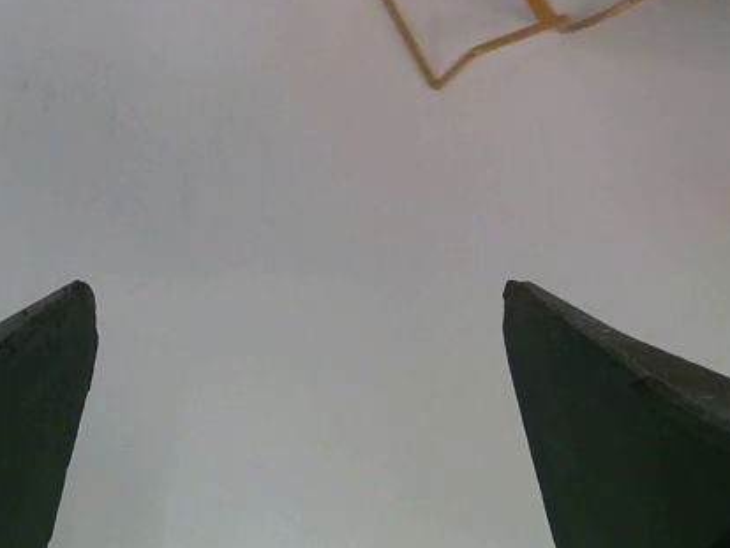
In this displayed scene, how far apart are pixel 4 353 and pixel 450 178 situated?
314mm

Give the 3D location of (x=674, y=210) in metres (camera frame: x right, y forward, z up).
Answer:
(0.190, 0.437, 0.040)

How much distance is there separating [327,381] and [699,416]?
10.72 inches

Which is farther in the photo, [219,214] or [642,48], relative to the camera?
[642,48]

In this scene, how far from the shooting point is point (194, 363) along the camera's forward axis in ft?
1.073

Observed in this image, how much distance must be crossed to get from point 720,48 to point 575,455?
1.502 ft

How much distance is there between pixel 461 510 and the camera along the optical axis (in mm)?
356

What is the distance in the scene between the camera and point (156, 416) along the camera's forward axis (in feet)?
1.041

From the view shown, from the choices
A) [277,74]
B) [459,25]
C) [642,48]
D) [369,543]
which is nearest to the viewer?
[369,543]

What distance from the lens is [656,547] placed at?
92mm

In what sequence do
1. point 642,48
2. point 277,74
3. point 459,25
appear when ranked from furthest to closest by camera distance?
point 642,48 > point 459,25 > point 277,74

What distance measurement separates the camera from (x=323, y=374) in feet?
1.136

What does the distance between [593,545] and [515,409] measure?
269 millimetres

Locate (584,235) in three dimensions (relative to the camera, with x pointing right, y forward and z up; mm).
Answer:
(128, 412, 23)

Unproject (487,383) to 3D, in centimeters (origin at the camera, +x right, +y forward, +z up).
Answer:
(6.4, 37.4, -5.7)

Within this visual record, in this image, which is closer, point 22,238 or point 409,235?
point 22,238

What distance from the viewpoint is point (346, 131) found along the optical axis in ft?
1.233

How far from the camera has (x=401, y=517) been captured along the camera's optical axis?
34.5 centimetres

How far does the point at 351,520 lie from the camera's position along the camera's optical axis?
0.338 metres

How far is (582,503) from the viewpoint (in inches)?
4.52

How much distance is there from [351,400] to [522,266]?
125 mm

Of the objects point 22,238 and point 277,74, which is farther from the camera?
point 277,74

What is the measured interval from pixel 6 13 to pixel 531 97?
301 mm
